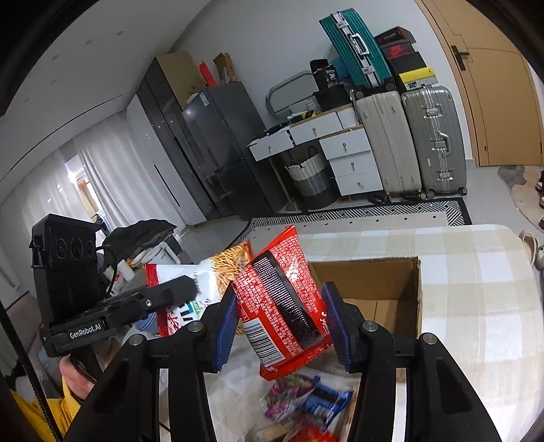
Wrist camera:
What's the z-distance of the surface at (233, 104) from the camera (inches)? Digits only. 80.6
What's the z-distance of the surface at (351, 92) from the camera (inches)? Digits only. 50.2
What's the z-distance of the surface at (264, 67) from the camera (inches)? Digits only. 73.9
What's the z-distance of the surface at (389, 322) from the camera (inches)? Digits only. 12.4
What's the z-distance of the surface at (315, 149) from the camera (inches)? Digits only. 74.1
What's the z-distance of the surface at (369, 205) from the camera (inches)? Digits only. 67.2
